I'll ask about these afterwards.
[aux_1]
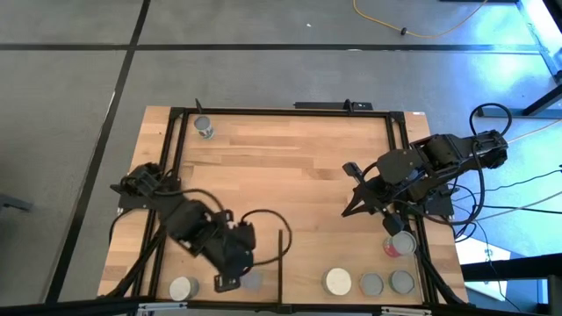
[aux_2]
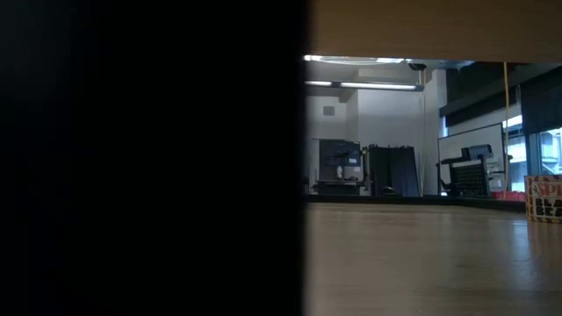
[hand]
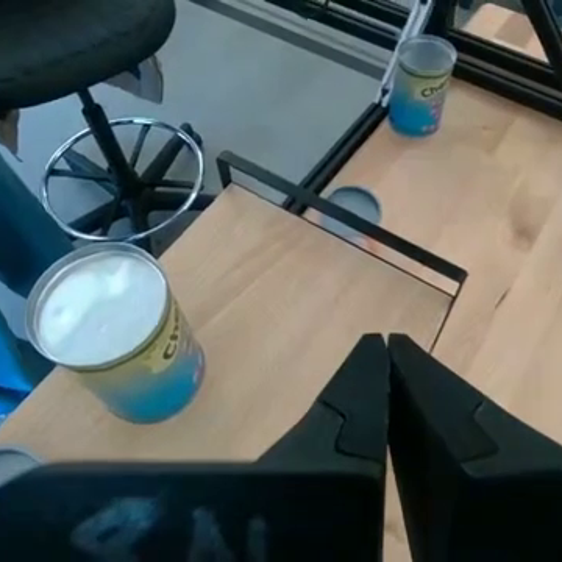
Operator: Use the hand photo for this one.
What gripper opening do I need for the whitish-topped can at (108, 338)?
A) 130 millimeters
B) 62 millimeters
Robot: B) 62 millimeters
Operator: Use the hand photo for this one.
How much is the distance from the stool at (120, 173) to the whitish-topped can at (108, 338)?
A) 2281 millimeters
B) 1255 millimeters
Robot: B) 1255 millimeters
